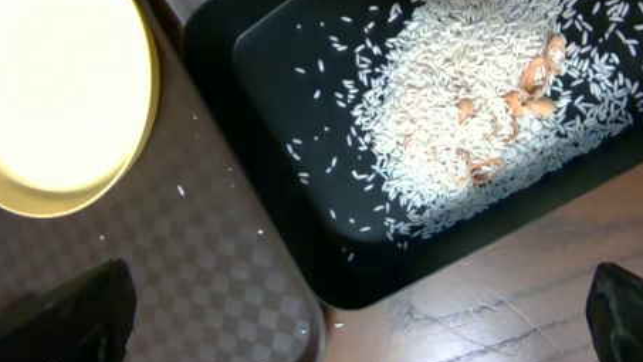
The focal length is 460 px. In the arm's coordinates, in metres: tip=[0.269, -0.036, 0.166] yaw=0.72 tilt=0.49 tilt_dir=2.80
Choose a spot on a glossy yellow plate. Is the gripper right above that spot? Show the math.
Glossy yellow plate: at (44, 67)
Where the gripper would land: (433, 194)
Gap right in the picture: about -0.275 m
Gap up in the picture: about 0.080 m
Picture right, in the arm's axes = (cos(yaw), sin(yaw)) = (cos(0.72), sin(0.72)) = (0.752, 0.659)
Picture up, in the arm's axes = (-sin(yaw), cos(yaw)) = (-0.659, 0.752)
Move = gap right * picture right + gap up * picture up = -0.275 * (0.752, 0.659) + 0.080 * (-0.659, 0.752) = (-0.260, -0.121) m
Goal = tip + move = (0.269, -0.036) + (-0.260, -0.121) = (0.009, -0.157) m
Length of the move = sqrt((-0.260)^2 + (-0.121)^2) = 0.287 m
Lined up (within 0.02 m)? 0.287 >= 0.02, so no
